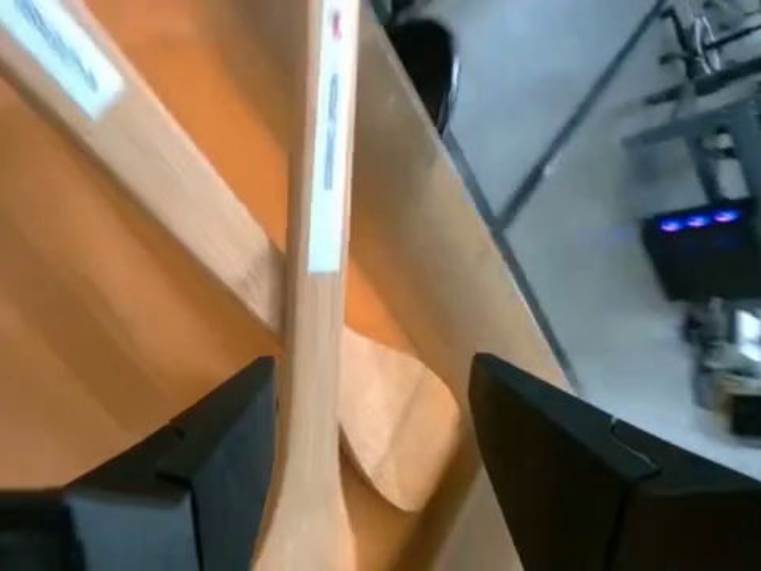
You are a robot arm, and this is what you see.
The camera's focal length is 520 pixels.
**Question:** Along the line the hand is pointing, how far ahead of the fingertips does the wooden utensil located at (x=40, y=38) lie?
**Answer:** 0.7 inches in the pointing direction.

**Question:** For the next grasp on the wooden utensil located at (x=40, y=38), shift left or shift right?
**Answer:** Easy: left.

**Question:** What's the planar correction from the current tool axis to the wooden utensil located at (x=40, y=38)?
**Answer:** Shift 2.7 inches left and 2.6 inches up.

